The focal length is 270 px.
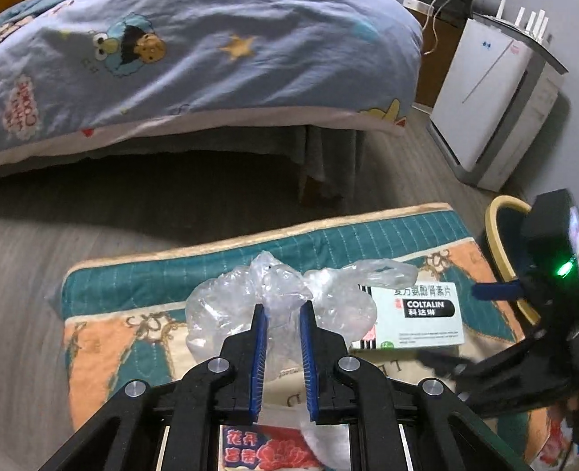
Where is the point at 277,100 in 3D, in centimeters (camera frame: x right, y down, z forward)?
(-1.6, -19.2, 35.9)

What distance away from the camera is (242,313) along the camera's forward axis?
0.124m

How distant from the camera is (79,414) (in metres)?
0.151

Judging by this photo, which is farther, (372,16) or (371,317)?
(372,16)

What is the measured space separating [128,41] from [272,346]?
492 mm

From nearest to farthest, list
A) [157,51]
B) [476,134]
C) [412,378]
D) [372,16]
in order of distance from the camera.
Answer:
[412,378] < [372,16] < [157,51] < [476,134]

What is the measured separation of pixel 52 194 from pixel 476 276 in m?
0.993

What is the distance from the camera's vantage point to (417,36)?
316mm

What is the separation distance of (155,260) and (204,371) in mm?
213

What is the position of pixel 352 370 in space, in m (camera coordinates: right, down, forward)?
(0.018, 0.038, 0.070)

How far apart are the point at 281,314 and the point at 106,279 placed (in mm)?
210

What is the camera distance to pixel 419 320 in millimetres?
232

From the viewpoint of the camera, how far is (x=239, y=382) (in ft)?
0.226

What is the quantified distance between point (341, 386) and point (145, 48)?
0.496 m

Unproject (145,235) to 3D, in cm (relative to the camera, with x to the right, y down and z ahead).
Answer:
(-31.4, -0.1, 54.2)

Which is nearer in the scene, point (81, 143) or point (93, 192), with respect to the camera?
point (81, 143)

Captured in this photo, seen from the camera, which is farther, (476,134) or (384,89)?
(476,134)

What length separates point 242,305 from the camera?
0.126 meters

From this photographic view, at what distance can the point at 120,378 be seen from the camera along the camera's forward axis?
0.183 meters

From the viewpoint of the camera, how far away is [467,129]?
2.515ft

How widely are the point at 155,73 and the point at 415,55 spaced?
404 mm

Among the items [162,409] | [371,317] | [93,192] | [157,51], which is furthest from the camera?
[93,192]

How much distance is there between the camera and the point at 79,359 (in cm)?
18.1
